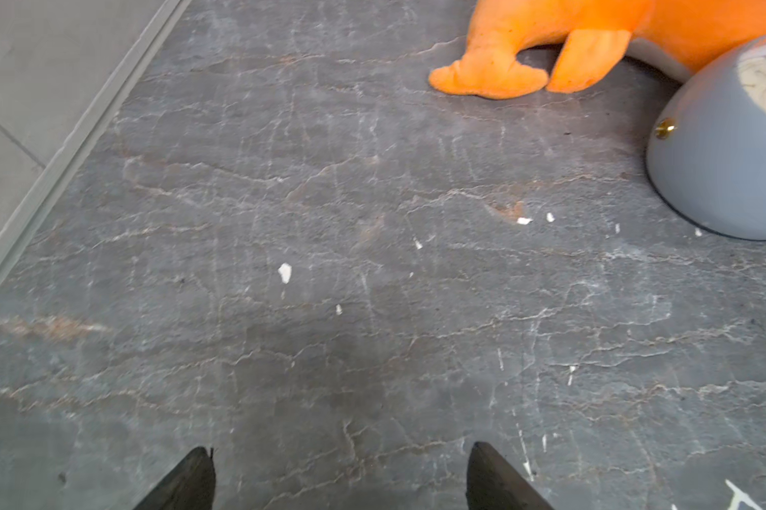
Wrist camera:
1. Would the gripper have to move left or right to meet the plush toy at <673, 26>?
Right.
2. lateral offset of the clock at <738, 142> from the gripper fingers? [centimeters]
Right: 17.4 cm.
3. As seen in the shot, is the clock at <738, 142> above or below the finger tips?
Above.
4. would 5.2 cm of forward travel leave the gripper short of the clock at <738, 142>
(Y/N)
Y.
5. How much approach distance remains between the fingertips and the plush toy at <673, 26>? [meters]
0.162 m.
